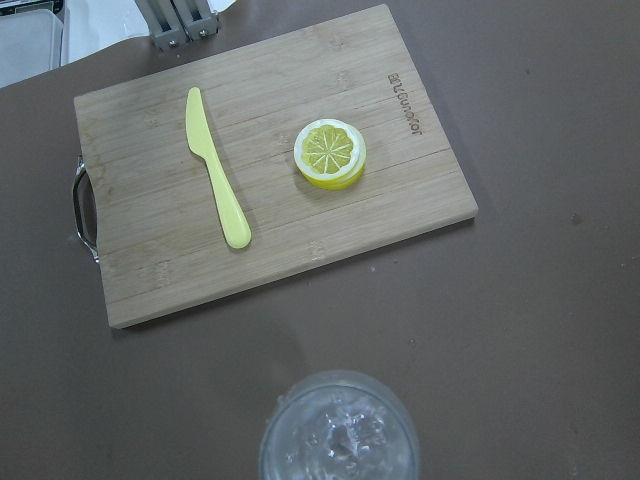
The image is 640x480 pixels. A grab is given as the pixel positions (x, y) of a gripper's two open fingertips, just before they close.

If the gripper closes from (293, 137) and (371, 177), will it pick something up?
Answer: Yes

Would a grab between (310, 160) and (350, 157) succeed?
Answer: No

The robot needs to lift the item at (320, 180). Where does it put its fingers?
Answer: [[284, 163], [376, 152]]

